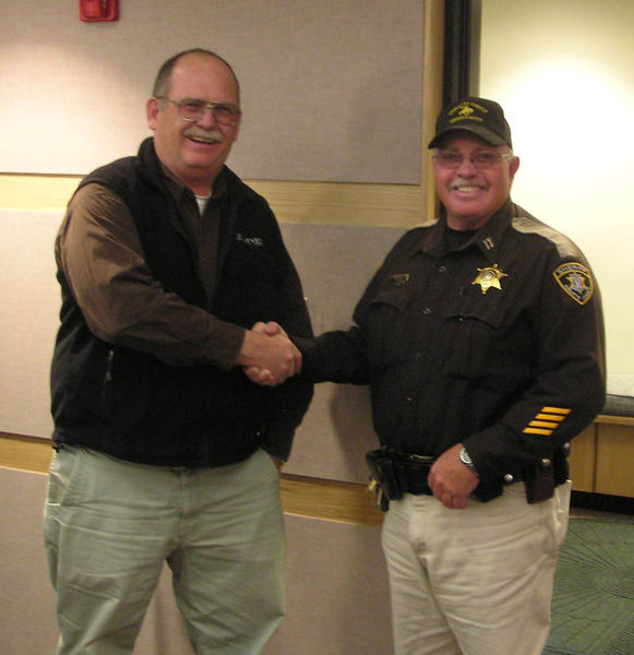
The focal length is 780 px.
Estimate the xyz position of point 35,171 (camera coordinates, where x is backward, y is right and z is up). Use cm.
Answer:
(-230, -83, 46)

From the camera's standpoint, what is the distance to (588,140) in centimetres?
468

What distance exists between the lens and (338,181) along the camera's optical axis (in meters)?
2.04

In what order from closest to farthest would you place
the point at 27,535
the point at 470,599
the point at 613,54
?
1. the point at 470,599
2. the point at 27,535
3. the point at 613,54

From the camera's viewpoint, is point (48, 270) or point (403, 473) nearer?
point (403, 473)

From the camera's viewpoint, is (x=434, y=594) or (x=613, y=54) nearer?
(x=434, y=594)

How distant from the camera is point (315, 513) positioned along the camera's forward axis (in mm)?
2180

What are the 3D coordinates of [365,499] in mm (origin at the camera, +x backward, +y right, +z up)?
(-2121, 131, -468)

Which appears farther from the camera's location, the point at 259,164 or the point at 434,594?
the point at 259,164

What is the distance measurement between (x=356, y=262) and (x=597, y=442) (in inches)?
93.6

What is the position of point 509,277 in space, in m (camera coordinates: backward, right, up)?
(-1.61, 0.40, 0.10)

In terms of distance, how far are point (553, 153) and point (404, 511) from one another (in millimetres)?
3601

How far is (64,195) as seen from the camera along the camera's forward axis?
89.9 inches

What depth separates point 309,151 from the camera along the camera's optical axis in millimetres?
2057

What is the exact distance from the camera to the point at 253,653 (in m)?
1.84

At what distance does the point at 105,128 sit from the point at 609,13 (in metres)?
3.54

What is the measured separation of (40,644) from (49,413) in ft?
2.49

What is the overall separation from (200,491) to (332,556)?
59 cm

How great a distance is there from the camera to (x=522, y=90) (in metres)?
4.77

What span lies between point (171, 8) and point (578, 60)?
324cm

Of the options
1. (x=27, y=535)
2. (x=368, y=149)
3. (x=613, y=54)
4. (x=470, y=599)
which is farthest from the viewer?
(x=613, y=54)

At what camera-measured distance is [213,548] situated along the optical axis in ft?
5.88

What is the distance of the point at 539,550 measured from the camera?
5.41ft
